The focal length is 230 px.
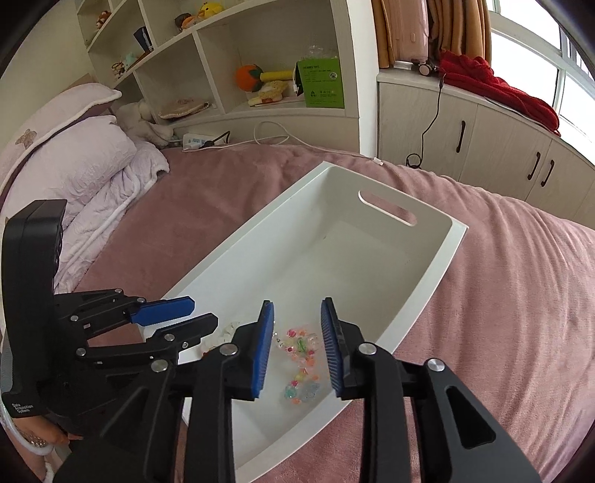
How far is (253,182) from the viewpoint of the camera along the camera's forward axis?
41.6cm

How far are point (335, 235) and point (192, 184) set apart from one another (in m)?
0.349

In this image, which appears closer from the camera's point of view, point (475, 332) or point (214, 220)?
point (475, 332)

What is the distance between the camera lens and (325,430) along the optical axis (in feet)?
0.579

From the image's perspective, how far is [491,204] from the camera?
0.289 meters

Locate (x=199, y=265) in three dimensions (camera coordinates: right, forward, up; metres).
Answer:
(-0.098, 0.213, -0.018)

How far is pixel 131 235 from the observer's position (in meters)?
0.423

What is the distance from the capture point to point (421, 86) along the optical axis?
1.708ft

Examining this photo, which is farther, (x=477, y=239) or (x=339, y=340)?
(x=477, y=239)

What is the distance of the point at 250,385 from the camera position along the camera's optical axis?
6.2cm

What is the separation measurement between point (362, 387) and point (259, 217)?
19.9cm

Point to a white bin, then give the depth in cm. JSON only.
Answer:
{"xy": [435, 275], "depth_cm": 15.5}

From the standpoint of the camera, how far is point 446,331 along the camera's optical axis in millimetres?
207

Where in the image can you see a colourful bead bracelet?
(301, 356)

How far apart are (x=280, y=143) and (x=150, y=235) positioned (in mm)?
368

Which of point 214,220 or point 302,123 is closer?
point 214,220

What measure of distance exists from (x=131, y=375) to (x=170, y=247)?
1.101 ft

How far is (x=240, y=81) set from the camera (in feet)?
1.609

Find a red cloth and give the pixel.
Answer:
(498, 85)

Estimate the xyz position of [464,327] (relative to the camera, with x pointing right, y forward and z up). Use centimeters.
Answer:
(19.3, 20.0, -9.3)
